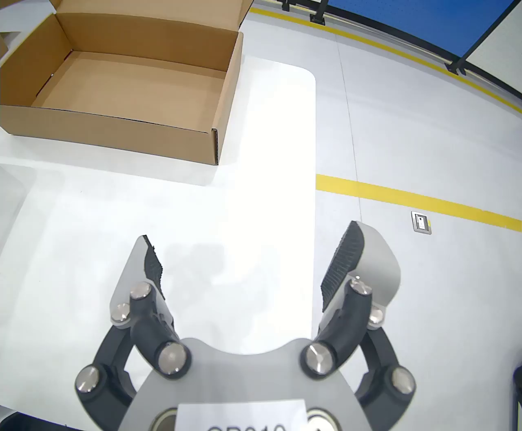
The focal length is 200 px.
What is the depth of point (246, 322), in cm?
22.6
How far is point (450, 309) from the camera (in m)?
0.83
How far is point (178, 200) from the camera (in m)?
0.26
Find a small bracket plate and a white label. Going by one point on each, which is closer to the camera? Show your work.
Small bracket plate: pixel (421, 222), depth ≈ 93.0 cm
White label: pixel (287, 415), depth ≈ 4.7 cm
Depths: 4.7 < 93.0
Answer: white label
